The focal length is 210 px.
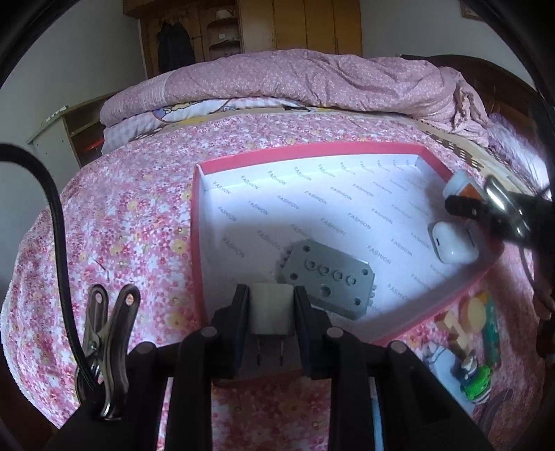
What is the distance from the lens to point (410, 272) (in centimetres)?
14.0

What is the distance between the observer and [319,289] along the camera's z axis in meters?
0.13

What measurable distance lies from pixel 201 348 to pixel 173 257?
0.10m

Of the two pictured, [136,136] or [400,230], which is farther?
[136,136]

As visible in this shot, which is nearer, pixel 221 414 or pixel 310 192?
pixel 221 414

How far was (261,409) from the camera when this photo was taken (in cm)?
9.2

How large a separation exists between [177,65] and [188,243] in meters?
3.42

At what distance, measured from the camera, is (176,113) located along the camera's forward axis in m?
0.57

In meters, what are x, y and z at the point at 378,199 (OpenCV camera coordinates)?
(0.109, -0.037, 0.189)

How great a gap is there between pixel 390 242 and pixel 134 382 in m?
0.19

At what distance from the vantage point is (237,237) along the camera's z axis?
16.2 centimetres

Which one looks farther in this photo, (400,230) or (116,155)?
(116,155)

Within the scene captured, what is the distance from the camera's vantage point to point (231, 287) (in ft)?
0.45

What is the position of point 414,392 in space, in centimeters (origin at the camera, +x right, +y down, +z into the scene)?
(4.9, 5.2, 4.4)

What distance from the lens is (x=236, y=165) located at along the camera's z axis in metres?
0.19

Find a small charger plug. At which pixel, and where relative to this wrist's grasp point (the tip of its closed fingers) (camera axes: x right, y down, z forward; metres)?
(271,307), offset (0.002, 0.003, -0.022)

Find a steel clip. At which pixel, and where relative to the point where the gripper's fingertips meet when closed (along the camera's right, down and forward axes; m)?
[108,350], offset (-0.054, 0.004, -0.081)

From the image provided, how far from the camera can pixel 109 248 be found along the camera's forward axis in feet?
0.50

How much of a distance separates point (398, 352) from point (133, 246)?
202 mm
